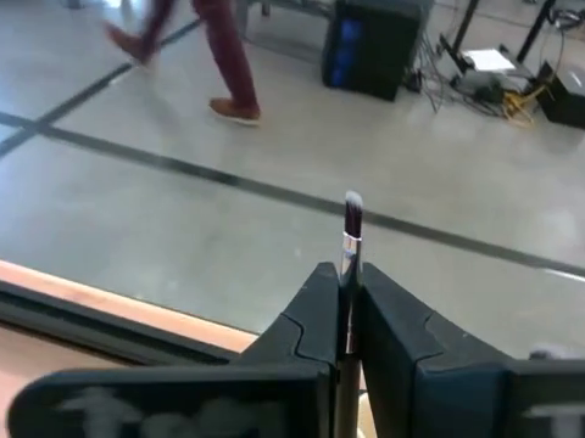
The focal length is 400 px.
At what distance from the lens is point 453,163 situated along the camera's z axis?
1971 mm

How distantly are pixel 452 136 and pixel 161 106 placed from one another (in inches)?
61.29

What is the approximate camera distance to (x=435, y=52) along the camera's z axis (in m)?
2.855

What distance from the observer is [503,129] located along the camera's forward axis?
2301mm

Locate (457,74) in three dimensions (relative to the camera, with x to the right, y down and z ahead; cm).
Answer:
(115.3, -100.7, 268.5)

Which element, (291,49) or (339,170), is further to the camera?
(291,49)

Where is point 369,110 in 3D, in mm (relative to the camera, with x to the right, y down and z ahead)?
(447, -627, 2252)

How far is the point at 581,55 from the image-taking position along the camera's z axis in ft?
11.323

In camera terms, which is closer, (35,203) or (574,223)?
(35,203)

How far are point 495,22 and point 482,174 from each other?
8.212ft

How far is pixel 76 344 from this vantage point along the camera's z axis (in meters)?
0.245

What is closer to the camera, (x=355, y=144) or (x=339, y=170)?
(x=339, y=170)

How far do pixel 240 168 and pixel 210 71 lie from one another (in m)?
0.914

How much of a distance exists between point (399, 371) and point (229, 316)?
1.213 meters

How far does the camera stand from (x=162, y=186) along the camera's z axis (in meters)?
1.602

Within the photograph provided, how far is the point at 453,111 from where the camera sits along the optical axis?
2375 millimetres

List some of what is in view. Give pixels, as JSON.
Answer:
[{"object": "brush", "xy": [351, 237]}]

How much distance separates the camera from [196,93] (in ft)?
7.016
